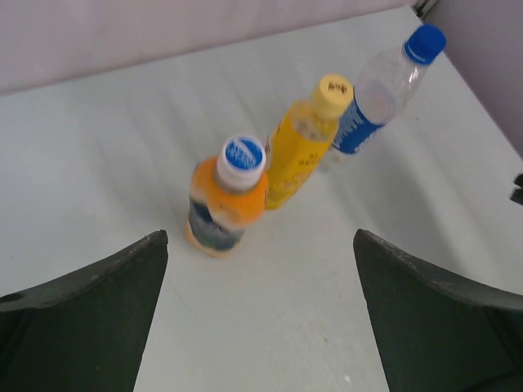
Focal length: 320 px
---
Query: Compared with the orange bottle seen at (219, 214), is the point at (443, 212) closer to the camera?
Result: no
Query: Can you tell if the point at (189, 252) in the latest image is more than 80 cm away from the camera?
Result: no
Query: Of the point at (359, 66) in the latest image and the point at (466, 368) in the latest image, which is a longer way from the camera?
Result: the point at (359, 66) in the latest image
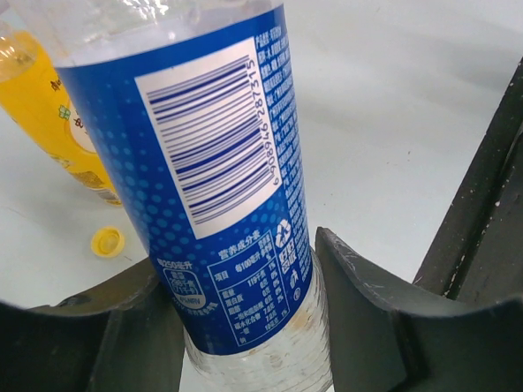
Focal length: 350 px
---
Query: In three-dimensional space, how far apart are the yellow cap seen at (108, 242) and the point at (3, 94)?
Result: 16.5 cm
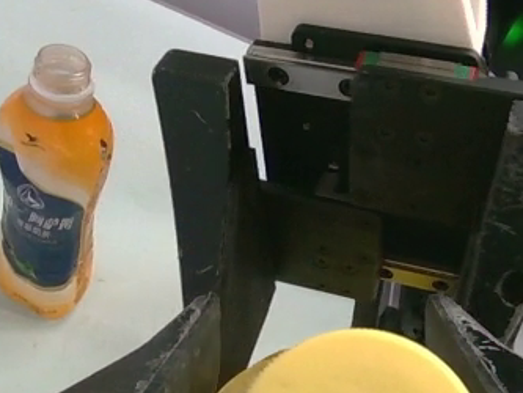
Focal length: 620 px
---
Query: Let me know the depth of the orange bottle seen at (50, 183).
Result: 35.2 cm
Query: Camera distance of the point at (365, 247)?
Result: 19.8 cm
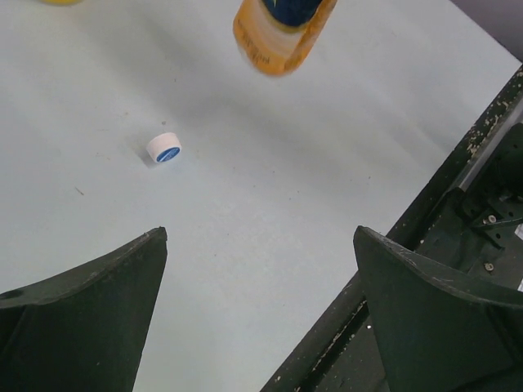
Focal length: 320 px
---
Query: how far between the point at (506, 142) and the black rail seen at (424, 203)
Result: 16.0 cm
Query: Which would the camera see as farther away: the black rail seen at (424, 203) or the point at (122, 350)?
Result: the black rail seen at (424, 203)
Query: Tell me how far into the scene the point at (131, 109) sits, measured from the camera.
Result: 32.6 cm
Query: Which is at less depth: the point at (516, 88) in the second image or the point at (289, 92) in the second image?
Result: the point at (289, 92) in the second image
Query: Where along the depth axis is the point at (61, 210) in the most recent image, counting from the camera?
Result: 27.7 cm
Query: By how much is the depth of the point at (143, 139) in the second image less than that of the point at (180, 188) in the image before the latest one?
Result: 11.2 cm
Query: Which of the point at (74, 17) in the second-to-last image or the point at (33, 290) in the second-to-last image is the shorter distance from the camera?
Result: the point at (33, 290) in the second-to-last image
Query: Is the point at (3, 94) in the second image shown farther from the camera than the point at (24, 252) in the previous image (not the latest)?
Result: no
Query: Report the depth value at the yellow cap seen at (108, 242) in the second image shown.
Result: 34.5 cm
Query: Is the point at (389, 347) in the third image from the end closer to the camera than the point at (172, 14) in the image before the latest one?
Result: yes
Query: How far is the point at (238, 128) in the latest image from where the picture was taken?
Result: 34.8 cm
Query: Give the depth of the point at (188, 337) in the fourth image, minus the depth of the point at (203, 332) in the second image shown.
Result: 17.3 cm
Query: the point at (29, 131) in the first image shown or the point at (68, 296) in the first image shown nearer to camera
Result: the point at (68, 296) in the first image shown
